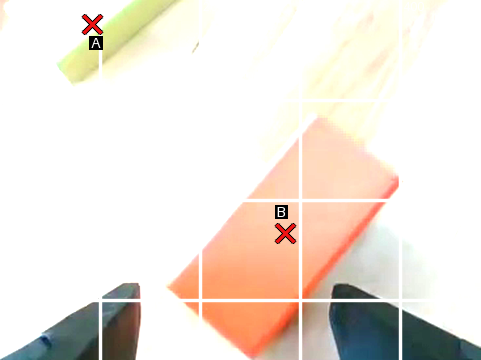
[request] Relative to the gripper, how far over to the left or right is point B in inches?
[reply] Right 0.4 inches
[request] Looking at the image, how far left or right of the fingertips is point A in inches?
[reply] Left 1.8 inches
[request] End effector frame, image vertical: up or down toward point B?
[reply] Up
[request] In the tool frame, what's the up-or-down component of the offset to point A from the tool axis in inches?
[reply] Up 2.8 inches
